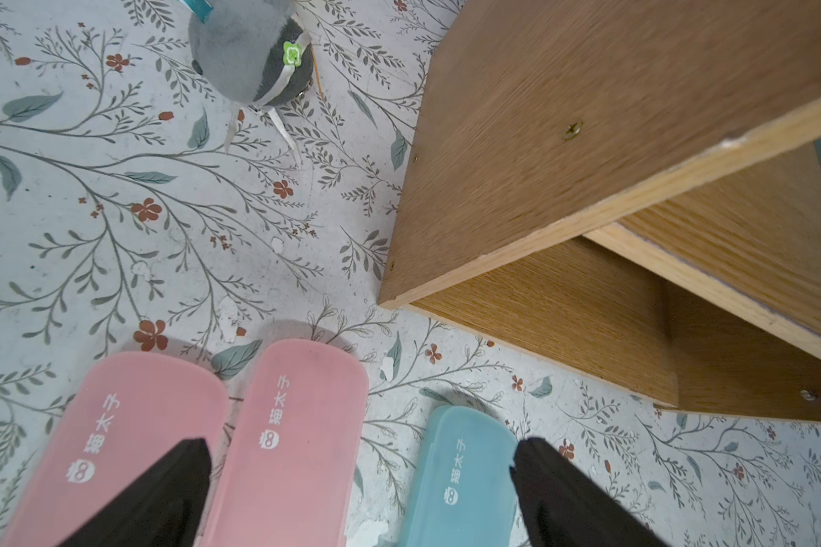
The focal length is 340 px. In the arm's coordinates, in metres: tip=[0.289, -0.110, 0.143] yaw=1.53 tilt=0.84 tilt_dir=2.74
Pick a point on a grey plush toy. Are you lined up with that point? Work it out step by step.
Grey plush toy: pixel (249, 43)
Spot straight below the gripper: (299, 416)
Offset right in the picture ≈ -0.048 m
Offset up in the picture ≈ 0.202 m
Picture right, in the arm's axes = (cos(yaw), sin(yaw)) = (cos(1.53), sin(1.53)) = (0.041, 0.999)
Picture up, in the arm's axes = (-sin(yaw), cos(yaw)) = (-0.999, 0.041)
Move = offset right × picture right + offset up × picture up = -0.048 × (0.041, 0.999) + 0.202 × (-0.999, 0.041) = (-0.204, -0.040) m
New position = tip + move = (0.289, -0.110) + (-0.204, -0.040) = (0.085, -0.150) m
Distance to move = √((-0.204)² + (-0.040)²) = 0.208 m
Lined up (within 0.02 m)? 0.208 ≥ 0.02, so no
